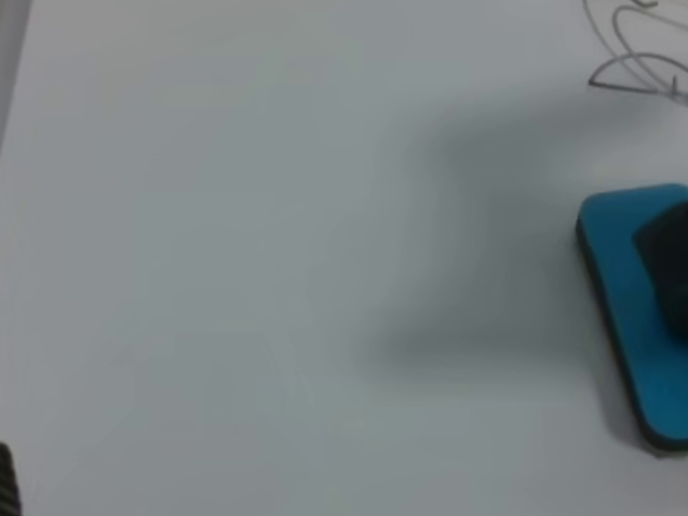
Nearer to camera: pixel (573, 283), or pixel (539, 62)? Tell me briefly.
Looks like pixel (573, 283).
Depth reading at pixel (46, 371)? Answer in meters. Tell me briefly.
Somewhere near 0.38 m.
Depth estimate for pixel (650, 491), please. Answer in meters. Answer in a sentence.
I'd say 0.34 m.
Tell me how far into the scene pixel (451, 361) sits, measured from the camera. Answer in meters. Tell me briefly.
About 0.37 m.
